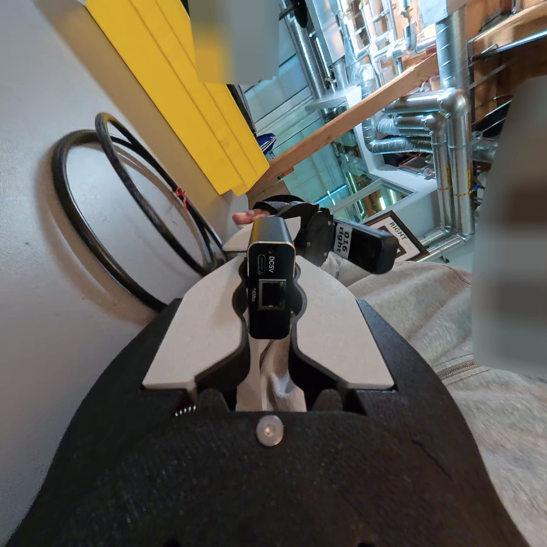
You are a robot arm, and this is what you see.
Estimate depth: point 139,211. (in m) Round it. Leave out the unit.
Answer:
0.17
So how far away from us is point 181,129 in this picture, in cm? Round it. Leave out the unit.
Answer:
35
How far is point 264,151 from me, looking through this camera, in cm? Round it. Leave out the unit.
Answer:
203
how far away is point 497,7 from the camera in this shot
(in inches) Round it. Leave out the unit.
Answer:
87
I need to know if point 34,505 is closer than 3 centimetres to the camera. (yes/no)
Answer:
no
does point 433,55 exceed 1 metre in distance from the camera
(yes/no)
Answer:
yes
